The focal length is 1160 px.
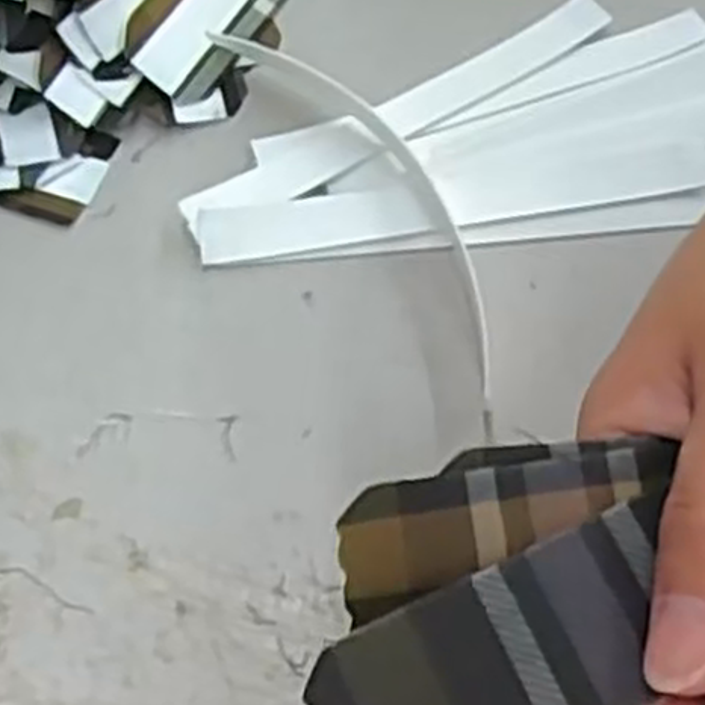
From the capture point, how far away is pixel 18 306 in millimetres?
310

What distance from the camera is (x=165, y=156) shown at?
0.33 meters

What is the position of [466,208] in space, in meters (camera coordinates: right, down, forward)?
(0.032, -0.040, 0.316)

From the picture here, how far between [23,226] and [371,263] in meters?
0.10

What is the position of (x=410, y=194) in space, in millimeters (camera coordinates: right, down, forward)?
(16, -44, 318)

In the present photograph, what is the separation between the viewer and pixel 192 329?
307mm

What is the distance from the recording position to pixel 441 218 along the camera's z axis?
0.32 meters

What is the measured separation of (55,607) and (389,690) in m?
0.10

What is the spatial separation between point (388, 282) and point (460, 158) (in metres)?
0.04

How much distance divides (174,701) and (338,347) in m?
0.09

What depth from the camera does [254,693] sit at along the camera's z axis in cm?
27.3

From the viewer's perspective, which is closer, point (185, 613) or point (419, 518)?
point (419, 518)

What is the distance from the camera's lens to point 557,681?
21.1cm

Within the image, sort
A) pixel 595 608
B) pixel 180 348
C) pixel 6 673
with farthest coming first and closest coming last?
pixel 180 348 → pixel 6 673 → pixel 595 608

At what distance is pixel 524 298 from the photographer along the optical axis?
1.020ft

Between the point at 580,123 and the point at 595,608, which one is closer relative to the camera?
the point at 595,608

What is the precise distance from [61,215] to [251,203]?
53 mm

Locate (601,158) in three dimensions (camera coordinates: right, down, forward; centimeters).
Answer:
(7.1, -5.5, 32.2)

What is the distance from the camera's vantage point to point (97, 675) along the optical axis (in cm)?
27.5

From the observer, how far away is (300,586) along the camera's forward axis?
281 mm

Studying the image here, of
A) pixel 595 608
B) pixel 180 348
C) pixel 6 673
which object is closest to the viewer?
pixel 595 608

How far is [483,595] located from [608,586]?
0.02 metres
